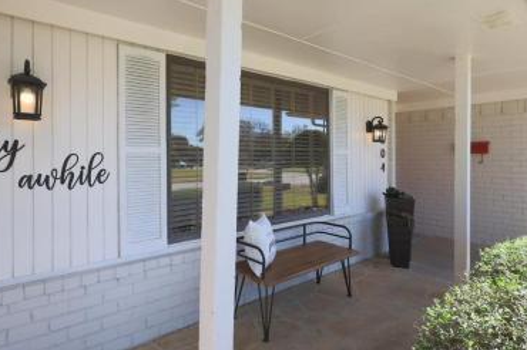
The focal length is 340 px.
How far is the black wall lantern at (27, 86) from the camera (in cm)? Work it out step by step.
Edge pixels: (25, 58), (34, 121)
Actual size ~ 39.9 cm
Size in the image = sqrt((34 - 25)**2 + (121 - 58)**2) = 64 px
Distance = focal length * actual size / size in the image = 340 * 39.9 / 64 = 212.0 cm
